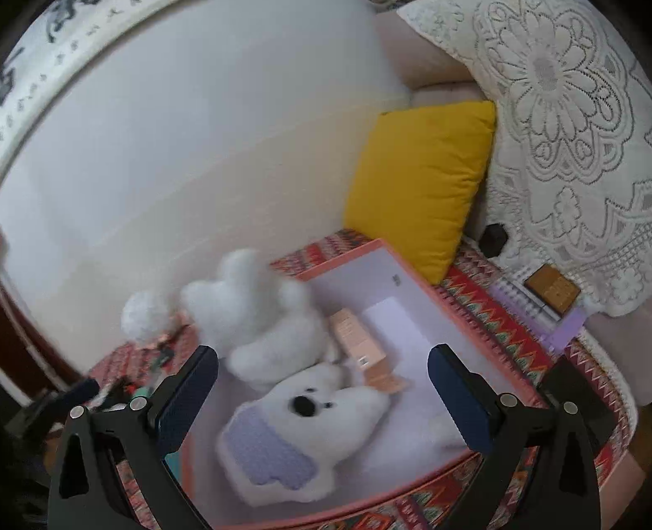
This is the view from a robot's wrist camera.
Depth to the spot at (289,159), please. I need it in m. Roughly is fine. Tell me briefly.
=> Somewhere near 0.60 m.
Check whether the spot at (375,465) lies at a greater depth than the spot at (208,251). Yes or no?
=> No
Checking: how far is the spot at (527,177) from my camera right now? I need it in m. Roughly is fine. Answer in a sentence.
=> That's 0.31 m.
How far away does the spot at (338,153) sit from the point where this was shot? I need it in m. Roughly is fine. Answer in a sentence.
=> It's 0.63 m away.
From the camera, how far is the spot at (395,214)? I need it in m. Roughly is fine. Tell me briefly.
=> 0.49 m or so.
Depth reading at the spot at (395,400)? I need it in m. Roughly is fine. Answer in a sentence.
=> It's roughly 0.28 m from the lens.
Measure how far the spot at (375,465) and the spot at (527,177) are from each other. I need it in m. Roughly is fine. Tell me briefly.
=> 0.47 m
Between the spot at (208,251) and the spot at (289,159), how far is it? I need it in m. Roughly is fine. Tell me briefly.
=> Around 0.32 m, point to point.
